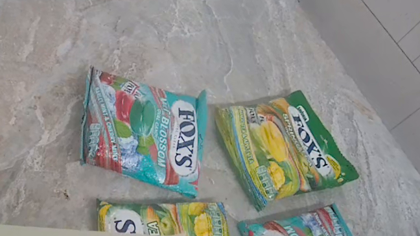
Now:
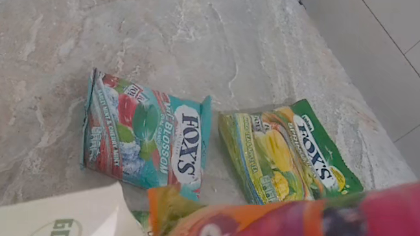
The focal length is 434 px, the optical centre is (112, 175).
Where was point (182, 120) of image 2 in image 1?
[178, 115]
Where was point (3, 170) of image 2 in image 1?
[5, 168]
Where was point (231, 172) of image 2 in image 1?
[228, 163]
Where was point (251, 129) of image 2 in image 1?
[247, 121]
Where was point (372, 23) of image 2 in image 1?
[365, 13]
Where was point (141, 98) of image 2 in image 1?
[138, 94]
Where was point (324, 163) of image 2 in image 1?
[319, 152]
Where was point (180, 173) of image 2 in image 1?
[177, 166]
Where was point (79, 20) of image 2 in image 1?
[75, 21]
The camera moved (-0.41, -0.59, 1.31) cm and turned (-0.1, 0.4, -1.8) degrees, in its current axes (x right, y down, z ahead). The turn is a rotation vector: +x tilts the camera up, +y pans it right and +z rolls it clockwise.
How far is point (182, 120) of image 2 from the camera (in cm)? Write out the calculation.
In image 1: (178, 115)
Lens distortion: small
Corrected for the turn = (178, 115) rotated by (0.1, -0.4, 1.8) degrees = (177, 116)
Disparity in x = 177 - 182 = -5 px, too small to triangulate
Depth ≈ 53.2 cm
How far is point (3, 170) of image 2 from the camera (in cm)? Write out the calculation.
In image 1: (5, 168)
Lens distortion: small
Corrected for the turn = (5, 168) rotated by (0.1, -0.4, 1.8) degrees = (2, 164)
Disparity in y = 164 - 170 = -6 px, too small to triangulate
Depth ≈ 43.4 cm
